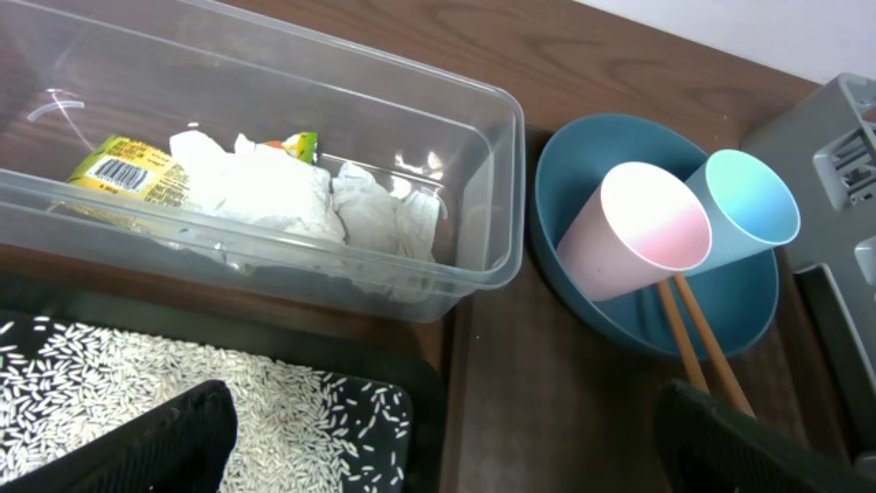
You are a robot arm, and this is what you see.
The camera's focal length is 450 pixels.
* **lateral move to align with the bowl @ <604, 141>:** right by 0.138 m
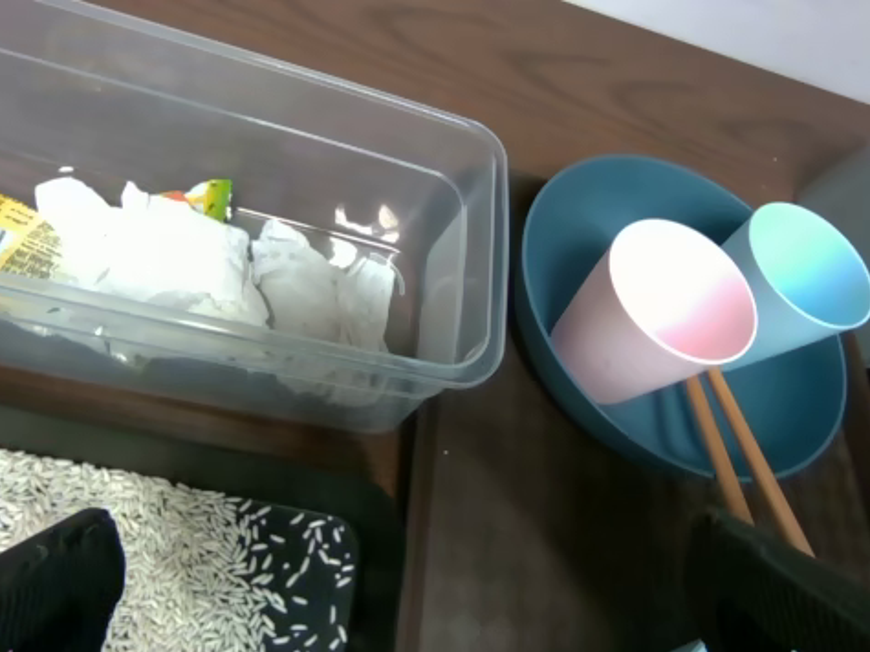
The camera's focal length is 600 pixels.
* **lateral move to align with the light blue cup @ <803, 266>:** right by 0.229 m
